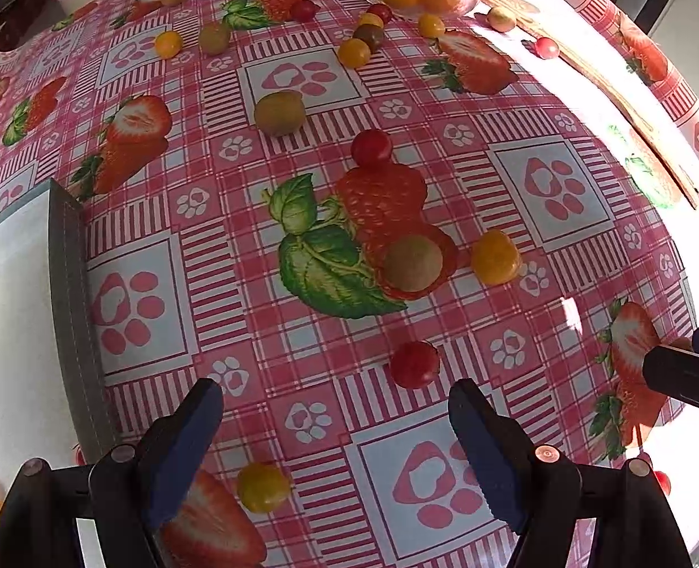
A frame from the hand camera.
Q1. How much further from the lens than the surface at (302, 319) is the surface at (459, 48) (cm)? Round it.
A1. Approximately 7 cm

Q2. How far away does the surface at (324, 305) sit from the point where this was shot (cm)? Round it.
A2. Approximately 16 cm

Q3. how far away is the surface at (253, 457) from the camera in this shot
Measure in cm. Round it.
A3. Approximately 14 cm

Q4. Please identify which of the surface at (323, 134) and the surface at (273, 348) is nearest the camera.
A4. The surface at (273, 348)

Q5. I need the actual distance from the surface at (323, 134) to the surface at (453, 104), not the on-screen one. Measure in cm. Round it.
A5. Approximately 9 cm

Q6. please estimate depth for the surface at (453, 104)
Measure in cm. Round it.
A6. Approximately 20 cm

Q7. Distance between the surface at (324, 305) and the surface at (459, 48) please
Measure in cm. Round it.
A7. Approximately 23 cm

